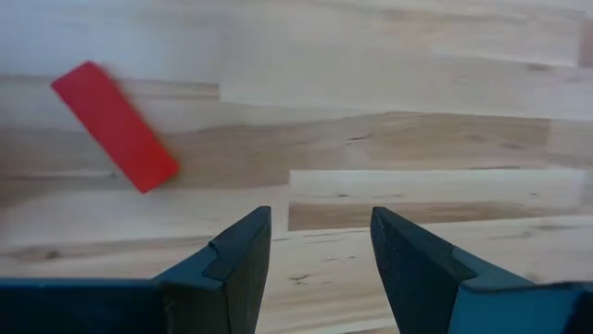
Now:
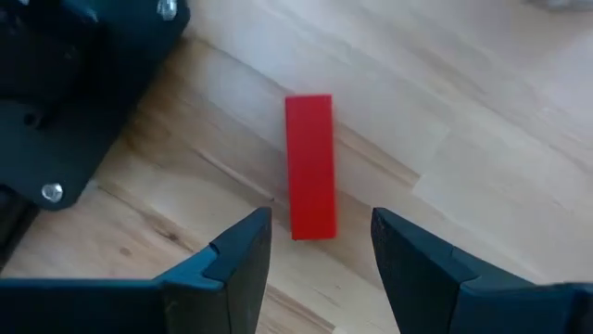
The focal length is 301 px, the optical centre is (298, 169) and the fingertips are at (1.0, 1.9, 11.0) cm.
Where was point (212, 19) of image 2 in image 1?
out of view
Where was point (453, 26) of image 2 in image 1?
out of view
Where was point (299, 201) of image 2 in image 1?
[128, 162]
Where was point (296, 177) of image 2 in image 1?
[109, 146]
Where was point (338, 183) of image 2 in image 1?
[155, 129]
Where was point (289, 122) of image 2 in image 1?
[70, 103]
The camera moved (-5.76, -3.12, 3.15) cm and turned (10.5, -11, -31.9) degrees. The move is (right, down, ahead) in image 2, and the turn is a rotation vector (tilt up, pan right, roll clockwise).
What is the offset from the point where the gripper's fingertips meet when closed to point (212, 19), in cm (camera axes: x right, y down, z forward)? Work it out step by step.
Match in image 1: out of view, so can't triangulate
Depth ~ 17.0 cm
Right of the camera = (x - centre x) * depth / focal length = (212 - 298) * 17.0 / 301 = -4.9 cm
Down from the camera = (y - centre y) * depth / focal length = (19 - 169) * 17.0 / 301 = -8.5 cm
Offset = (right, down, depth) - fingertips = (-4.9, -8.5, 17.0) - (1.0, 1.9, 11.0) = (-5.9, -10.4, 6.0) cm
Between the fingers? no
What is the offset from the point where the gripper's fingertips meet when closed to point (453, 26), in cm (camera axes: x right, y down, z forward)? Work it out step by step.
Match in image 1: out of view, so can't triangulate
Depth ~ 16.8 cm
Right of the camera ~ 8.8 cm
Down from the camera ~ -8.1 cm
Offset = (right, down, depth) - fingertips = (8.8, -8.1, 16.8) - (1.0, 1.9, 11.0) = (7.8, -10.0, 5.8) cm
Between the fingers? no
